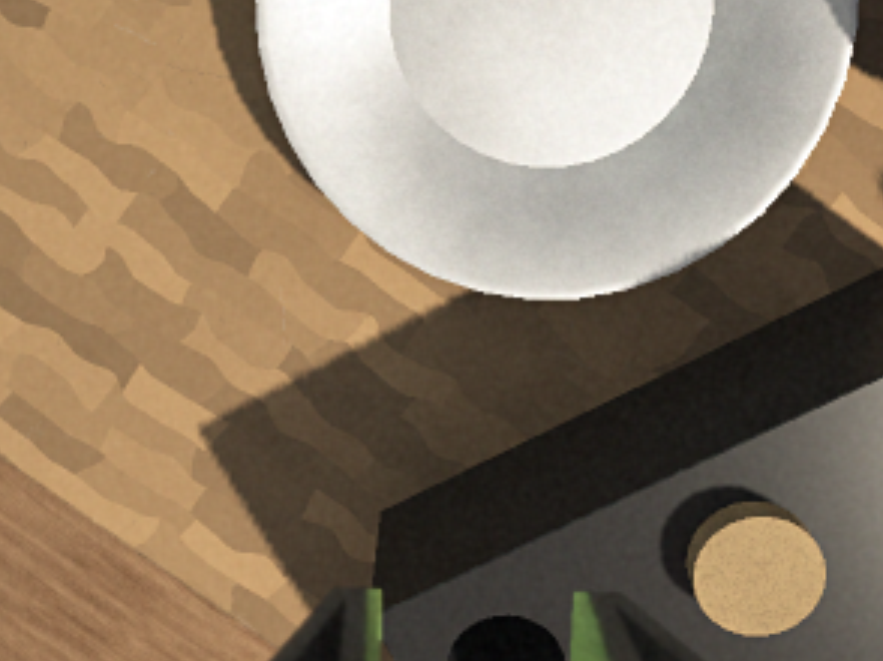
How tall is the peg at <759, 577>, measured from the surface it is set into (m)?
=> 0.009m
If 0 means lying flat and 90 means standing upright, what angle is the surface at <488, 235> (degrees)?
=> 24 degrees
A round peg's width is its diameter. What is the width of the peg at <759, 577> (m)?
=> 0.032m
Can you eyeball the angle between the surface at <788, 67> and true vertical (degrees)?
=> 66 degrees
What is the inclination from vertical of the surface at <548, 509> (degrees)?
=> 0 degrees
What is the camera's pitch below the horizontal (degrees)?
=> 73 degrees
